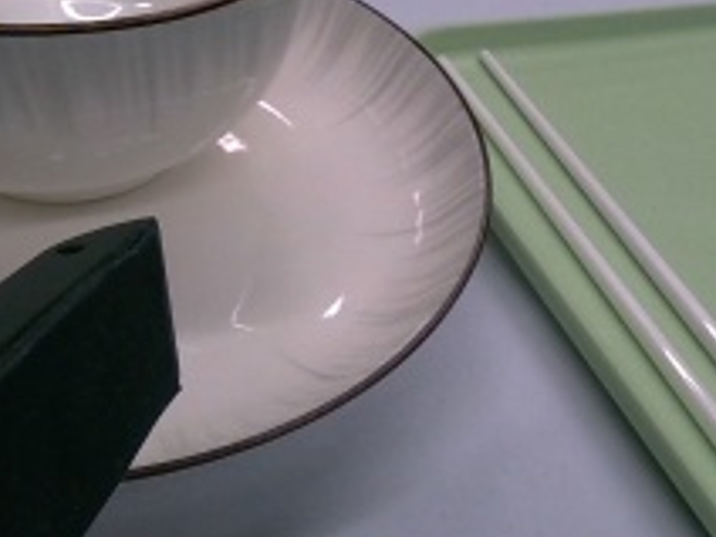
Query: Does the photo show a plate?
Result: Yes
